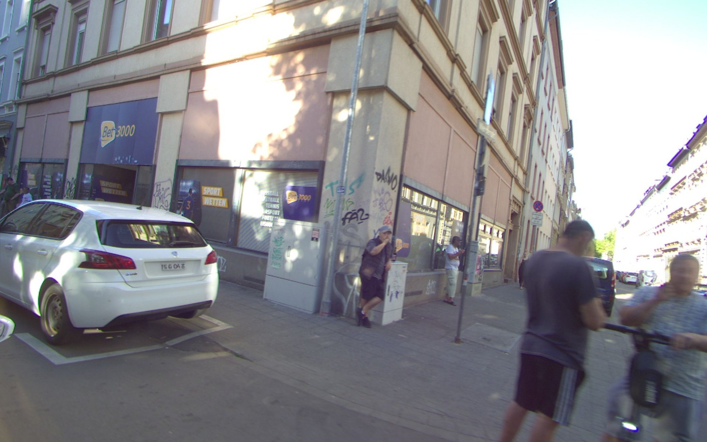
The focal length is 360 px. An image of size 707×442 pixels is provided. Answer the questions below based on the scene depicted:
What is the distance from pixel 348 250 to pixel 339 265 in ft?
1.04

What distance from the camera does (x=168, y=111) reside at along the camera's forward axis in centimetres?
970

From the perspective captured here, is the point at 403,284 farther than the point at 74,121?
No

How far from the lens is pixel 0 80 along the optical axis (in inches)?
709

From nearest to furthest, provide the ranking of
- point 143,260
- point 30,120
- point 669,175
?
point 143,260, point 30,120, point 669,175

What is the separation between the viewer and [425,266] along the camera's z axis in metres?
9.58

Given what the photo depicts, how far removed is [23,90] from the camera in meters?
15.9

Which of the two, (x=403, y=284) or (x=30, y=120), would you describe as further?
(x=30, y=120)

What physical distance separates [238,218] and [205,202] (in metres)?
1.26

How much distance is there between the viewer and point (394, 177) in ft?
22.6

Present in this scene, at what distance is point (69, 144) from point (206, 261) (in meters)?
12.3

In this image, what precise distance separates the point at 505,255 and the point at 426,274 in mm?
10034

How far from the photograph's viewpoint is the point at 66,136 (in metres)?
13.1

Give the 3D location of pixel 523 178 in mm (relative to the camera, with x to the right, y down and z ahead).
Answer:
(9054, -2730, 19588)

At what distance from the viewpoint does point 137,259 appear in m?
3.84

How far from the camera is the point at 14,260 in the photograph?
423cm

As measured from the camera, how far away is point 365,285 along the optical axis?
19.3 ft

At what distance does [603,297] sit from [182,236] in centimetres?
425

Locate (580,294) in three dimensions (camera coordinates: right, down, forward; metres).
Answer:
(1.33, 0.36, 2.15)

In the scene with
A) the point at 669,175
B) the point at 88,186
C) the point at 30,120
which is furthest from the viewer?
the point at 669,175

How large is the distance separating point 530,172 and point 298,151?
18371 mm

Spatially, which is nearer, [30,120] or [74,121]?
[74,121]

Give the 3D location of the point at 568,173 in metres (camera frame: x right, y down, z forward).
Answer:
(29.10, -7.48, 49.49)
